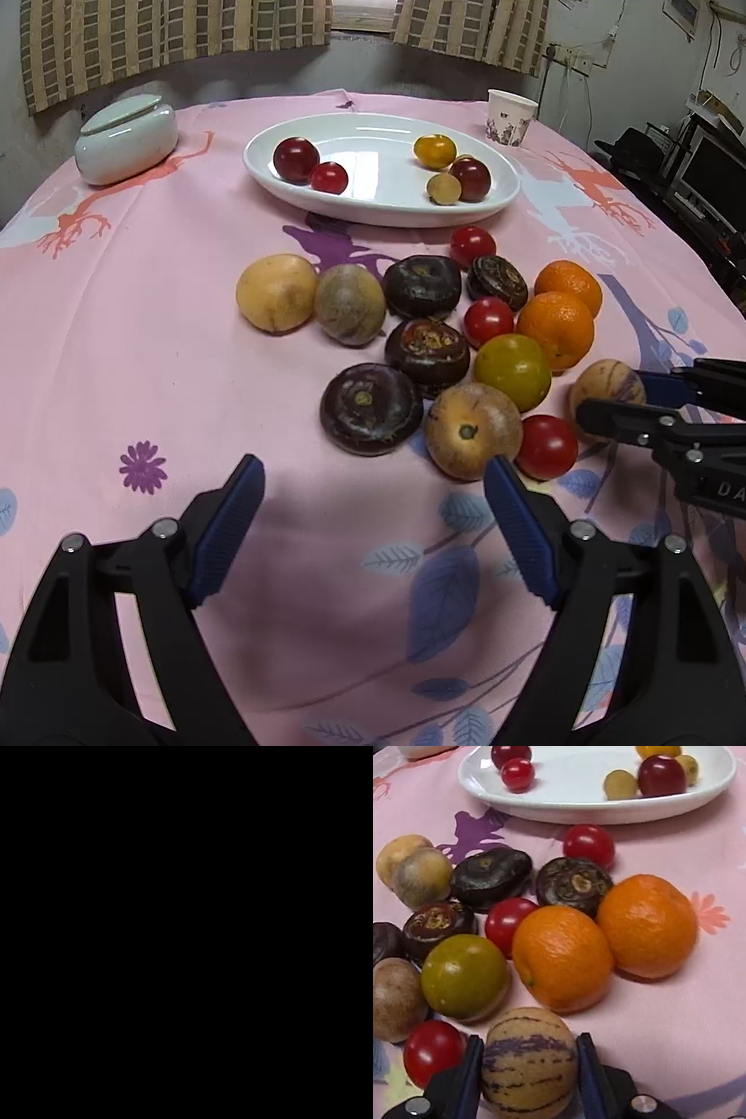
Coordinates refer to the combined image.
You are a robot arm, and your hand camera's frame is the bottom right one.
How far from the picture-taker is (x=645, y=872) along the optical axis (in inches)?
7.77

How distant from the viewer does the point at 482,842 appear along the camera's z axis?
233mm

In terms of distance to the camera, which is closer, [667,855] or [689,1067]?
[689,1067]

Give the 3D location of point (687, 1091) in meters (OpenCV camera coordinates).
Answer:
(0.055, 0.064, 0.116)

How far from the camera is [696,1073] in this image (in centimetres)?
12.0

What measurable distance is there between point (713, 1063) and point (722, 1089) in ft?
0.041

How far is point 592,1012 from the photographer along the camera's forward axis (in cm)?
14.5

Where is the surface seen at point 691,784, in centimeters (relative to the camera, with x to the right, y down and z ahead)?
(11.5, -12.9, 24.5)

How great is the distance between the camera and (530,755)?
287 mm

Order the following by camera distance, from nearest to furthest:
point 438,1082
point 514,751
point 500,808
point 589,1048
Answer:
point 438,1082, point 589,1048, point 500,808, point 514,751

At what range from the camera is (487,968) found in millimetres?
131

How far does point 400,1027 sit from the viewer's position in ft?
0.413

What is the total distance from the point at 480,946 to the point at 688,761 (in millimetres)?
233

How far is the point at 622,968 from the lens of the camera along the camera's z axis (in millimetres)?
142

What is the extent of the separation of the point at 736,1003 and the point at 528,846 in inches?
6.53

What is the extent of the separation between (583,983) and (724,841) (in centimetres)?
16.5

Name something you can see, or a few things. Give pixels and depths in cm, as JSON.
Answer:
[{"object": "striped tan fruit", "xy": [528, 1071], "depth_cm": 9.0}, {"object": "white oval plate", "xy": [590, 815], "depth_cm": 19.7}]

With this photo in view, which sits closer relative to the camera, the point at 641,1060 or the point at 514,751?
the point at 641,1060
